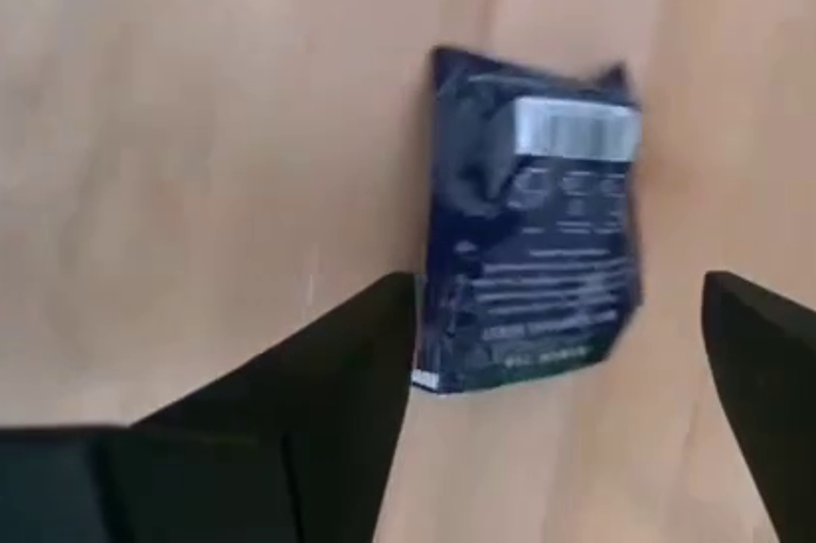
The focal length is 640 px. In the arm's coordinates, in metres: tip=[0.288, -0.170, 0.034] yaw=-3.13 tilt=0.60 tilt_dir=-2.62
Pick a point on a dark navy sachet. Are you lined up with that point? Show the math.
Dark navy sachet: pixel (532, 265)
Where the gripper would land if it went straight down: (493, 279)
Offset right in the image ≈ 0.009 m
Offset up in the image ≈ 0.002 m
Image right, in the arm's axes = (cos(yaw), sin(yaw)) = (cos(-3.13), sin(-3.13)) = (-1.000, -0.012)
Image up, in the arm's axes = (-sin(yaw), cos(yaw)) = (0.012, -1.000)
Move = offset right * image right + offset up * image up = 0.009 * (-1.000, -0.012) + 0.002 * (0.012, -1.000) = (-0.009, -0.002) m
New position = tip + move = (0.288, -0.170) + (-0.009, -0.002) = (0.279, -0.172) m
Distance to move = sqrt((-0.009)^2 + (-0.002)^2) = 0.009 m
Lined up (within 0.02 m)? 0.009 < 0.02, so yes
